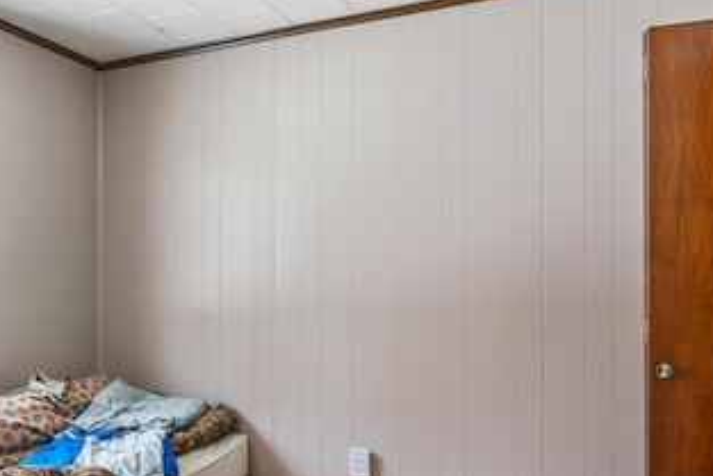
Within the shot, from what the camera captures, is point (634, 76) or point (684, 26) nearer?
point (684, 26)

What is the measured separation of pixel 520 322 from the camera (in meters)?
2.97

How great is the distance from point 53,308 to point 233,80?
5.14 feet

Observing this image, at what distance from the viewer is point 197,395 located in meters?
3.42

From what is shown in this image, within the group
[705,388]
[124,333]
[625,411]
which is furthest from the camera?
[124,333]

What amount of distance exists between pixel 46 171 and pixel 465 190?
7.01 feet

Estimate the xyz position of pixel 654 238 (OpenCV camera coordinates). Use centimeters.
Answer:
(98, 1, 244)

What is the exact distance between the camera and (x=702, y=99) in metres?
2.44

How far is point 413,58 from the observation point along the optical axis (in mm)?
3181

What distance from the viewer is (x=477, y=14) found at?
311cm

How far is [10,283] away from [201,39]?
5.34 feet

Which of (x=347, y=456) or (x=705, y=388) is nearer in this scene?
(x=705, y=388)

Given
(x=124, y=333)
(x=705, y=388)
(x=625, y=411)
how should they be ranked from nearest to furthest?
(x=705, y=388)
(x=625, y=411)
(x=124, y=333)

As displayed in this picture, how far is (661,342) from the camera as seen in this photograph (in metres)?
2.40

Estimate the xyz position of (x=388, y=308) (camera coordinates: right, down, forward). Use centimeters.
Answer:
(13, 34, 315)

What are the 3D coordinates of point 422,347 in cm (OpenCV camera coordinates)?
(28, 51, 309)

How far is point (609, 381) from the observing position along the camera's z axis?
2.86 m

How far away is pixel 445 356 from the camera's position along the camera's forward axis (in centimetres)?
305

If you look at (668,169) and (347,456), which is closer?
(668,169)

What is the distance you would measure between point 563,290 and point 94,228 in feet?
8.23

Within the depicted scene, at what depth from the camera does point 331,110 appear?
10.8 feet

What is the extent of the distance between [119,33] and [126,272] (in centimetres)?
131

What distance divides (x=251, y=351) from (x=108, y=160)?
144 cm
